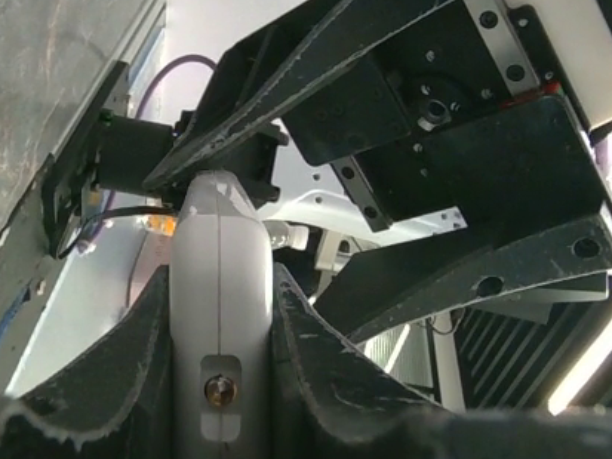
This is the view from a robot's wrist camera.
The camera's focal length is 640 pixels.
Seen from the camera, pixel (583, 397) lies at a depth of 3614 millimetres.
The distance between the lens and pixel (375, 120) is 239 millimetres.
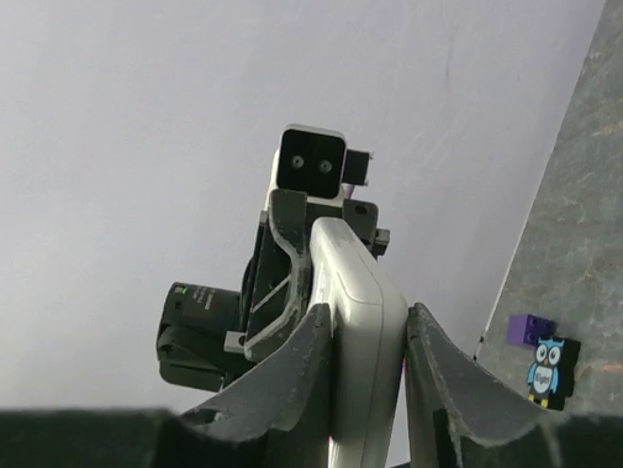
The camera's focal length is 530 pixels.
Seen from the camera, pixel (307, 417) lies at a depth of 86 millimetres.
The distance between the lens and pixel (357, 437) is 132 millimetres.
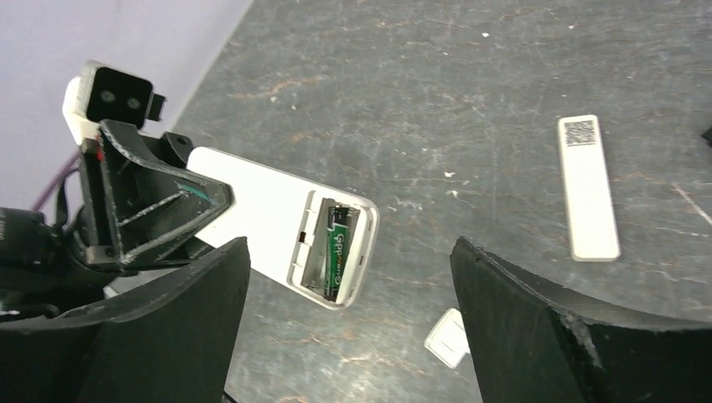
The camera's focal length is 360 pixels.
Seen from the camera, pixel (490, 232) lies at a depth of 385 millimetres.
The distance between the lens and pixel (609, 243) is 323 millimetres.
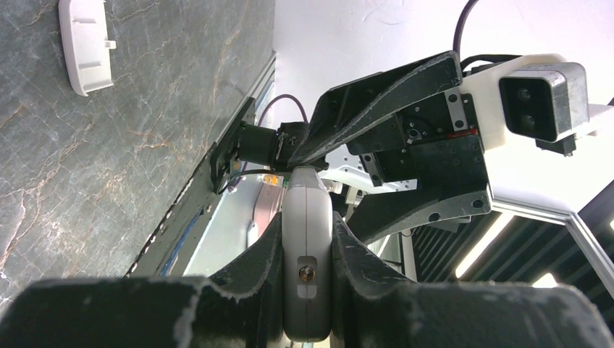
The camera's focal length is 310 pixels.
Seen from the camera, pixel (229, 182) lies at a depth of 513 millimetres.
The distance between the lens and pixel (434, 204) is 232 millimetres.
